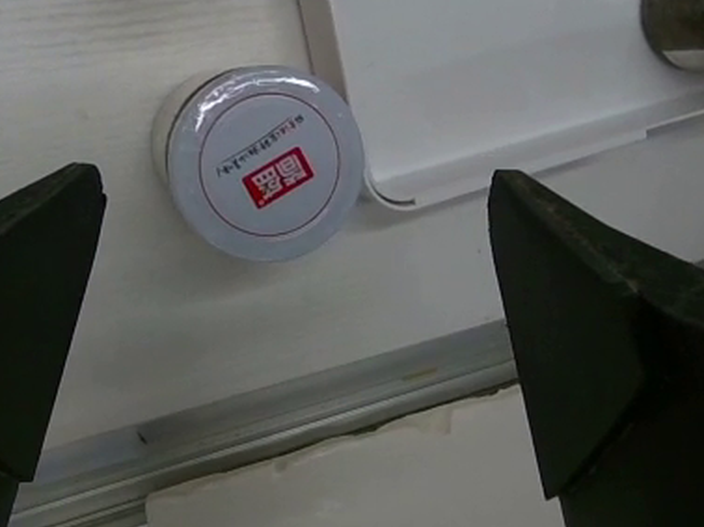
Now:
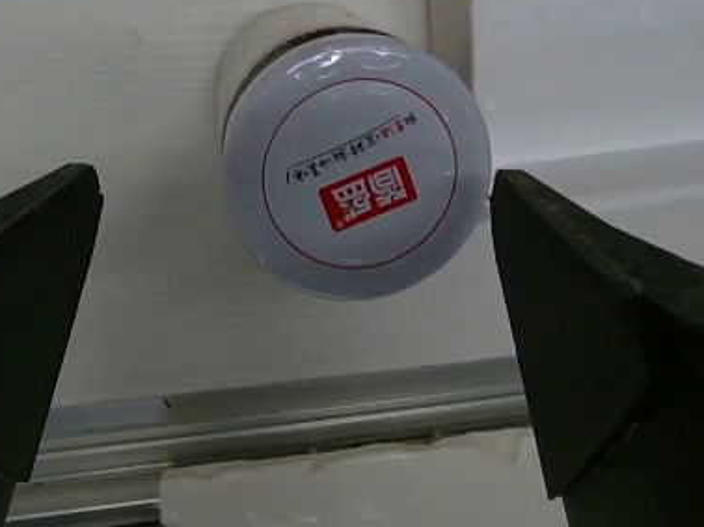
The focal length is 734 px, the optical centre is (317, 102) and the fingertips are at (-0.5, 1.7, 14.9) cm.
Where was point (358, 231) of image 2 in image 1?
[275, 206]
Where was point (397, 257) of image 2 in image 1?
[307, 223]
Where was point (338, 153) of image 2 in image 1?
[251, 150]
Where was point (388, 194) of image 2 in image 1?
[292, 176]
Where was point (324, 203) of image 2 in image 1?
[248, 188]
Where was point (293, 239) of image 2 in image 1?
[229, 219]
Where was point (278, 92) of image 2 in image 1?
[201, 112]
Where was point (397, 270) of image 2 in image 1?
[309, 233]
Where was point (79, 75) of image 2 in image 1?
[38, 151]
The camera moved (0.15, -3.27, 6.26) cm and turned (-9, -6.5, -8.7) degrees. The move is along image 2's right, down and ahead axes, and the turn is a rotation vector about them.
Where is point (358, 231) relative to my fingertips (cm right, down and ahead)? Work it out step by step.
In image 1: (275, 206)
Lens distortion: small
With the camera's turn undone = (275, 206) rotated by (9, 6.5, 8.7) degrees = (352, 89)
Parallax in y = 89 - 231 = -142 px
Pixels from centre = 89 - 102 = -13 px
Depth = (focal length * move down - pixels from centre * move ahead) / parallax = (734 * (-3.27) - (-13) * 6.26) / (-142) = (-2400.18 - (-81.38)) / (-142) = -2318.8 / (-142) = 16.3 cm
Right of the camera = (x - centre x) * depth / focal length = (358 - 317) * 16.3 / 734 = 0.9 cm
Down from the camera = (y - centre y) * depth / focal length = (231 - 102) * 16.3 / 734 = 2.9 cm
From the fingertips = (right, down, depth) - fingertips = (0.9, 2.9, 16.3) - (-0.5, 1.7, 14.9) = (1.4, 1.2, 1.4) cm
Would closing now pinch that exact spot? no
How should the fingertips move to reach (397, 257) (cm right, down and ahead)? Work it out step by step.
In image 1: (307, 223)
Lens distortion: small
With the camera's turn undone = (307, 223) rotated by (9, 6.5, 8.7) degrees = (381, 111)
Parallax in y = 111 - 257 = -146 px
Pixels from centre = 111 - 102 = 9 px
Depth = (focal length * move down - pixels from centre * move ahead) / parallax = (734 * (-3.27) - 9 * 6.26) / (-146) = (-2400.18 - 56.34) / (-146) = -2456.52 / (-146) = 16.8 cm
Right of the camera = (x - centre x) * depth / focal length = (397 - 317) * 16.8 / 734 = 1.8 cm
Down from the camera = (y - centre y) * depth / focal length = (257 - 102) * 16.8 / 734 = 3.5 cm
From the fingertips = (right, down, depth) - fingertips = (1.8, 3.5, 16.8) - (-0.5, 1.7, 14.9) = (2.3, 1.8, 1.9) cm
Would closing now pinch that exact spot? no
